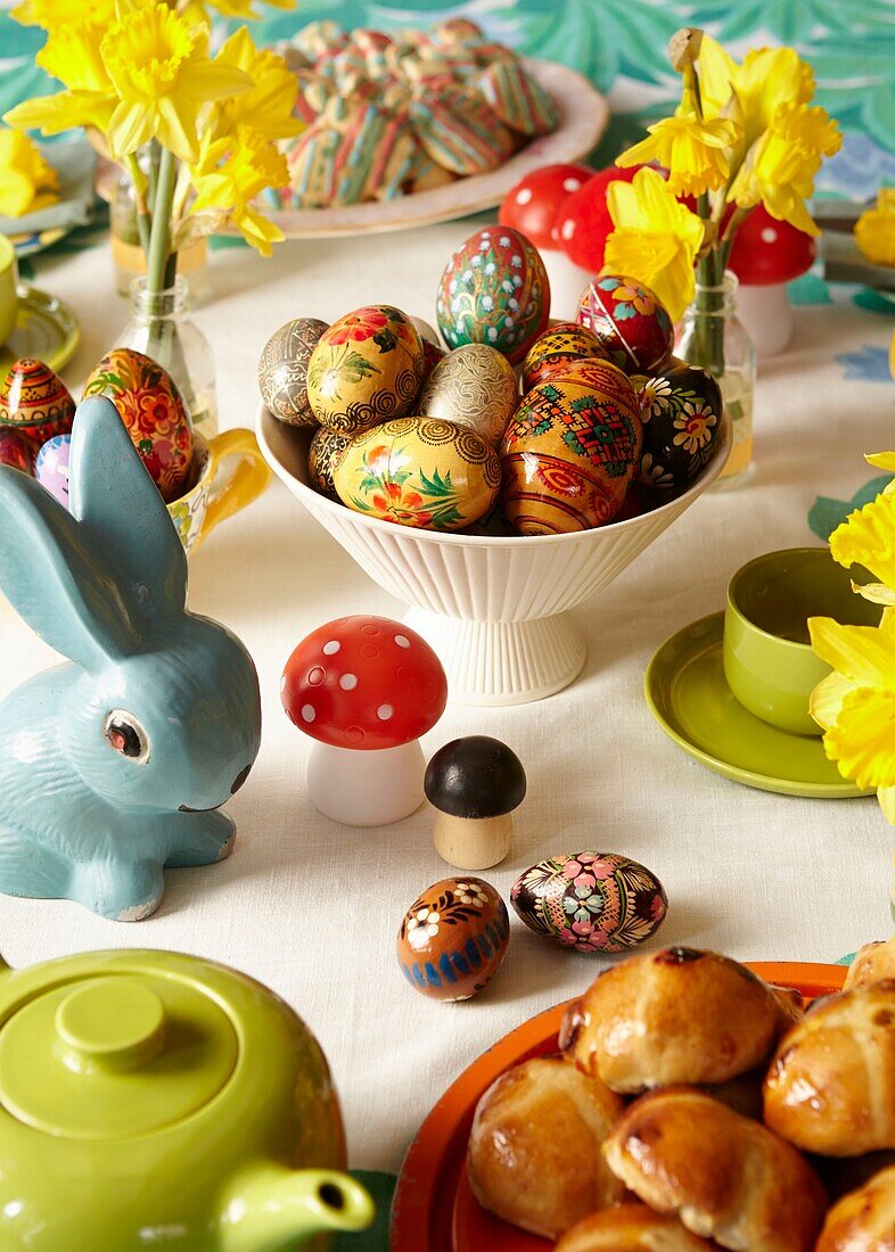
Query: Estimate the distance between the camera and the green cup seen at <783, 633>.
a: 42 in
b: 70 in
c: 116 in
Result: a
Query: which one closer to camera, the glass bottle vase seen at <725, 363> or the green saucer seen at <729, 723>?
a: the glass bottle vase
b: the green saucer
Result: b
Query: How far from the camera would you say the red mushroom with white dots seen at <366, 716> is?
a: 4 in
b: 38 in
c: 18 in
d: 9 in
Result: b
